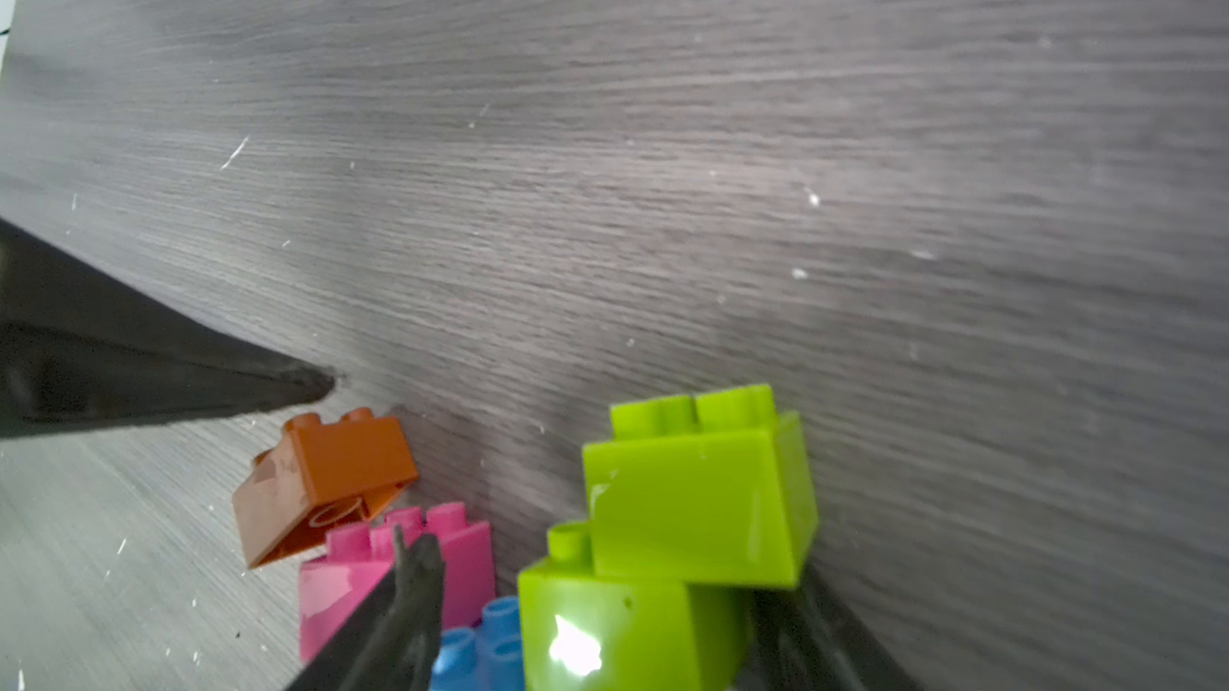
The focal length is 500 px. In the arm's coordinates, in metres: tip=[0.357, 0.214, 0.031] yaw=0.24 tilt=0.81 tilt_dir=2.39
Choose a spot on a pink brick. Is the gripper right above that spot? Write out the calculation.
Pink brick: pixel (342, 577)
Going straight down, the gripper lands at: (622, 557)
Error right in the picture ≈ -0.063 m
Error up in the picture ≈ -0.010 m
Picture right, in the arm's axes = (cos(yaw), sin(yaw)) = (cos(0.24), sin(0.24)) = (0.971, 0.238)
Picture up, in the arm's axes = (-sin(yaw), cos(yaw)) = (-0.238, 0.971)
Move = error right · picture right + error up · picture up = -0.063 · (0.971, 0.238) + (-0.010) · (-0.238, 0.971) = (-0.059, -0.025) m
New position = tip + move = (0.357, 0.214) + (-0.059, -0.025) = (0.298, 0.189) m
Distance to move = √((-0.059)² + (-0.025)²) = 0.064 m
Lined up (within 0.02 m)? 0.064 ≥ 0.02, so no
